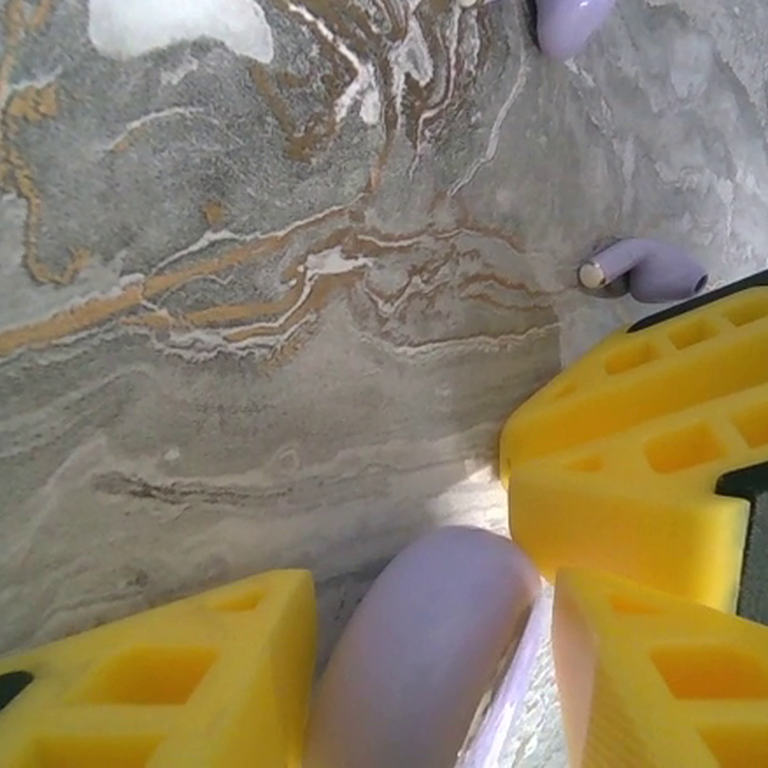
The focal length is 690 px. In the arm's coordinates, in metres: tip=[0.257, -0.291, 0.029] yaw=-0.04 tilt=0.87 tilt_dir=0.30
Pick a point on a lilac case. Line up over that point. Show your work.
Lilac case: at (412, 674)
Going straight down, the gripper lands at: (432, 607)
Gap right in the image ≈ -0.011 m
Gap up in the image ≈ -0.001 m
Image right, in the arm's axes = (cos(yaw), sin(yaw)) = (cos(-0.04), sin(-0.04)) = (0.999, -0.040)
Image up, in the arm's axes = (-sin(yaw), cos(yaw)) = (0.040, 0.999)
Move = gap right * image right + gap up * image up = -0.011 * (0.999, -0.040) + (-0.001) * (0.040, 0.999) = (-0.011, -0.001) m
Target = tip + move = (0.257, -0.291) + (-0.011, -0.001) = (0.246, -0.292) m
Length of the move = sqrt((-0.011)^2 + (-0.001)^2) = 0.011 m
Lined up before moving (within 0.02 m)? 0.011 < 0.02, so yes
